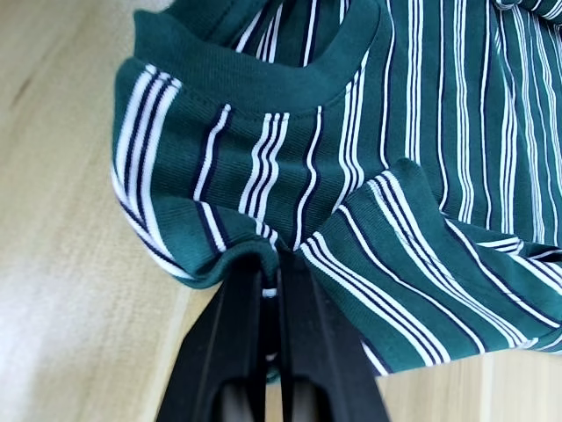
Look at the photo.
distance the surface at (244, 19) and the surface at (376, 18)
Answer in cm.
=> Straight line: 7.1 cm.
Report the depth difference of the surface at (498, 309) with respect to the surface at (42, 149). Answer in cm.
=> Around 4.2 cm deeper.
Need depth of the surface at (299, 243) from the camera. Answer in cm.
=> Roughly 10.3 cm from the viewpoint.
